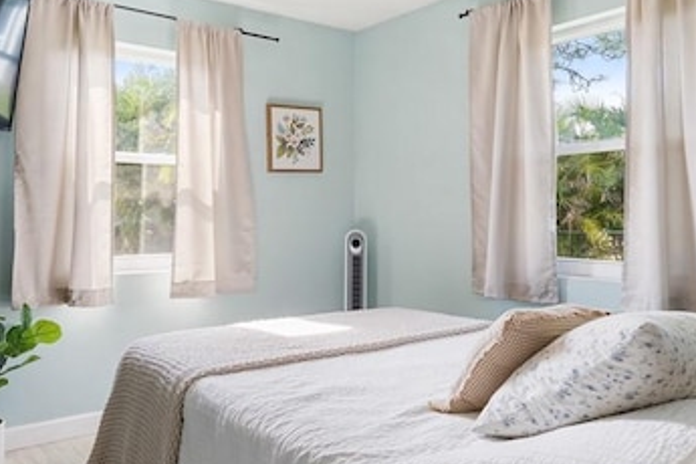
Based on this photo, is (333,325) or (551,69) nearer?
(333,325)

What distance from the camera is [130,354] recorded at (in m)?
2.05

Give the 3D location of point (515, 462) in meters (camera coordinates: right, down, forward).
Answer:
(0.28, 0.40, 1.12)

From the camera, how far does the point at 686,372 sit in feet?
4.23

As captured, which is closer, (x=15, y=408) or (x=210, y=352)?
(x=210, y=352)

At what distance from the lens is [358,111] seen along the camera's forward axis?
4.20m

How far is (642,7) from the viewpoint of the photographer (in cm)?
279

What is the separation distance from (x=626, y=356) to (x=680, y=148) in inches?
70.3

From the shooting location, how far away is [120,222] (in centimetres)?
319

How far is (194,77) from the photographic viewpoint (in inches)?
130

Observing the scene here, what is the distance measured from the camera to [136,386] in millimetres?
1940

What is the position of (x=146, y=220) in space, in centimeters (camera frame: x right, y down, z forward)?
(-119, -6, 330)

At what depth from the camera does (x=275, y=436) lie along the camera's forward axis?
1449 mm

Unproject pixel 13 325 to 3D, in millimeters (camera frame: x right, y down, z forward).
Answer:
(-1682, 474, 2735)

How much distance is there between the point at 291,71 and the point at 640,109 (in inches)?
80.0

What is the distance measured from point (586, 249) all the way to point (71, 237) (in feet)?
8.46

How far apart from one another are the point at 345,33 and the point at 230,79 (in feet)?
3.63

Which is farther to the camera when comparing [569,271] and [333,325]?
[569,271]

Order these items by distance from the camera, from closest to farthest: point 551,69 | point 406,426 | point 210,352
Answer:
point 406,426 → point 210,352 → point 551,69

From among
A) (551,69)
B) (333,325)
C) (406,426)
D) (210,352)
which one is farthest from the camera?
(551,69)

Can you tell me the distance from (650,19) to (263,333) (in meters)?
2.12

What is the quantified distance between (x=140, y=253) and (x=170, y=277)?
8.9 inches

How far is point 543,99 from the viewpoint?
3.16 m
